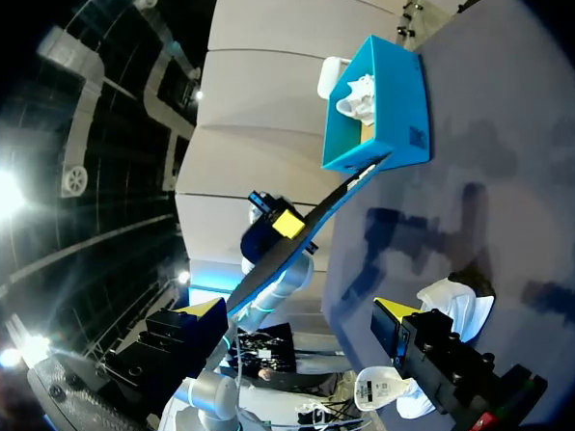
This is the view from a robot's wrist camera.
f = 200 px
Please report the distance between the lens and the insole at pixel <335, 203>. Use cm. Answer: 19.9 cm
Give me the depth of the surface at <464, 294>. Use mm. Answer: 166 mm
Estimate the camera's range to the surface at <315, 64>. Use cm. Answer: 152.3 cm
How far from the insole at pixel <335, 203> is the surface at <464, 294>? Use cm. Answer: 20.6 cm
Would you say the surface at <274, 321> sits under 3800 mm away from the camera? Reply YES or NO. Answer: YES
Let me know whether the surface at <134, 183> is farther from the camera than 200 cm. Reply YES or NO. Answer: YES
